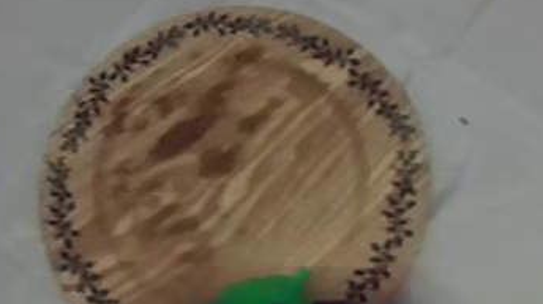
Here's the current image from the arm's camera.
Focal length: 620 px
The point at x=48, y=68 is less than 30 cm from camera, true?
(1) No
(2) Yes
(1) No
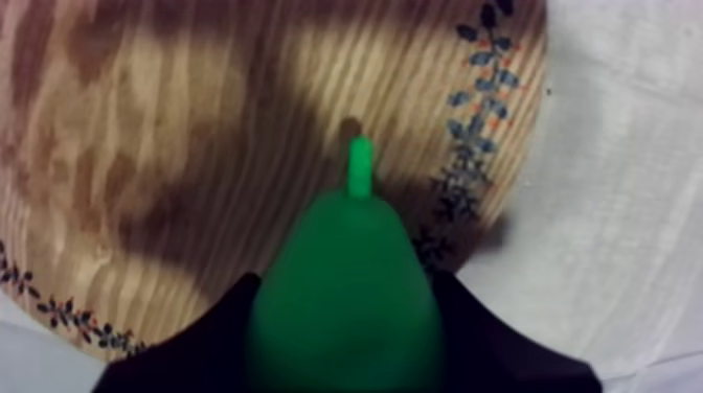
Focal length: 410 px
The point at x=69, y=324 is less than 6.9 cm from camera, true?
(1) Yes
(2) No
(2) No
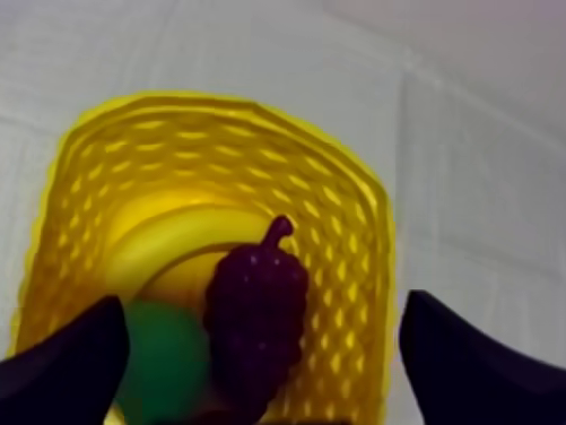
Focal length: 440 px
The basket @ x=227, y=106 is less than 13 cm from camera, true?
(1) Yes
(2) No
(2) No
